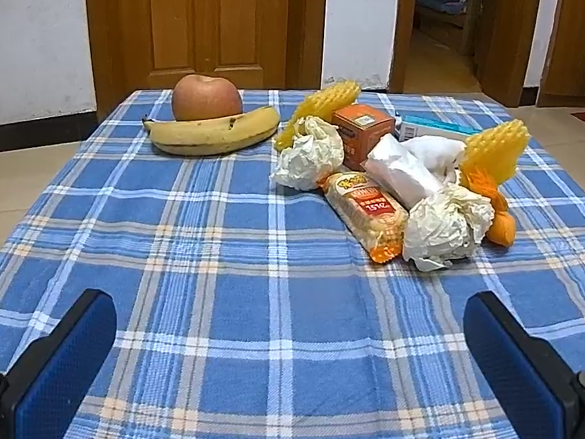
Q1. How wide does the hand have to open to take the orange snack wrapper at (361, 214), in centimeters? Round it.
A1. 4 centimeters.

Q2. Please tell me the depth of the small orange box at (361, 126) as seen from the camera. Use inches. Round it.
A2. 14 inches.

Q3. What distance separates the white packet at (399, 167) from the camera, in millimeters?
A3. 310 millimeters.

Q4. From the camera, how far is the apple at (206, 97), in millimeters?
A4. 410 millimeters.

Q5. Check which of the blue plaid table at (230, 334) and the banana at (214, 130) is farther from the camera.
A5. The banana.

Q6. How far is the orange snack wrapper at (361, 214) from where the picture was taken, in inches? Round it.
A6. 12 inches.

